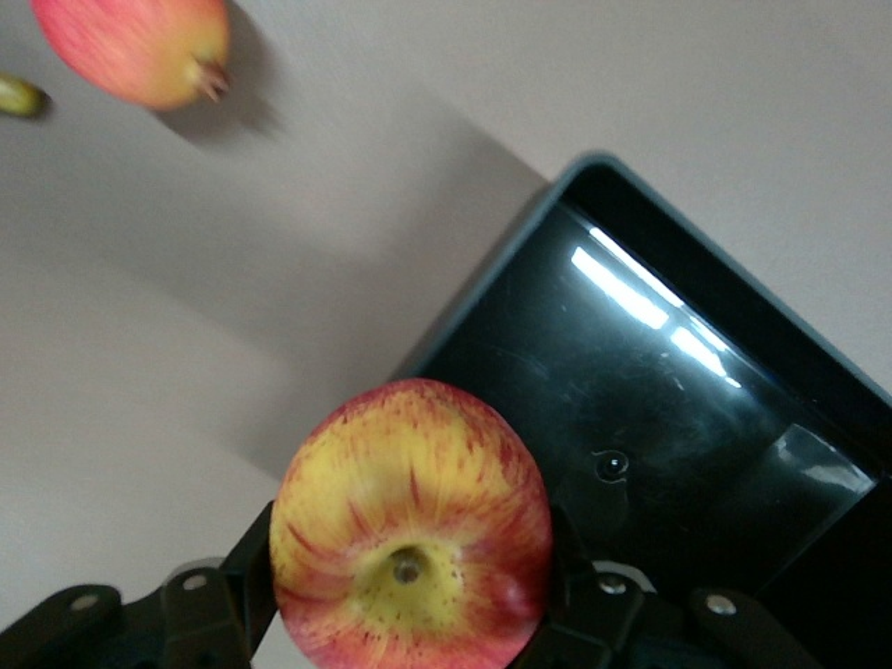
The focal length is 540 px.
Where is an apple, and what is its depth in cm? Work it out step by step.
Pixel: (407, 544)
Edges: (271, 524), (551, 524)
Span in the image = 551 - 271 = 280 px
Actual span ~ 6.8 cm
Depth = focal length * actual span / span in the image = 540 * 6.8 / 280 = 13.1 cm
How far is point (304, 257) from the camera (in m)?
0.316
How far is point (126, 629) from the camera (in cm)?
10.4
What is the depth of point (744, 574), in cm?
37.7
